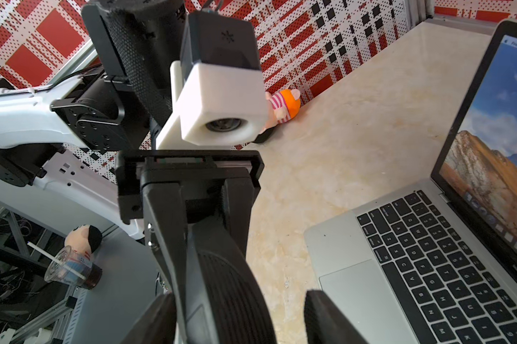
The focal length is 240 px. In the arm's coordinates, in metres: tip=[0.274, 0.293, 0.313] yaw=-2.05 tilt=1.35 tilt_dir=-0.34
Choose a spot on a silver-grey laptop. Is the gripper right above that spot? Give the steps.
Silver-grey laptop: pixel (446, 267)
Spot straight below the gripper: (238, 311)
Offset right in the picture ≈ 0.131 m
Offset up in the picture ≈ 0.115 m
Picture right, in the arm's axes = (cos(yaw), sin(yaw)) = (cos(-2.05), sin(-2.05)) = (-0.461, -0.887)
Picture up, in the arm's axes = (-sin(yaw), cos(yaw)) = (0.887, -0.461)
Move = offset right × picture right + offset up × picture up = 0.131 × (-0.461, -0.887) + 0.115 × (0.887, -0.461) = (0.042, -0.169) m
New position = tip + move = (0.274, 0.293) + (0.042, -0.169) = (0.316, 0.124) m
Distance to move = √(0.042² + (-0.169)²) = 0.174 m
Lined up (within 0.02 m)? 0.174 ≥ 0.02, so no
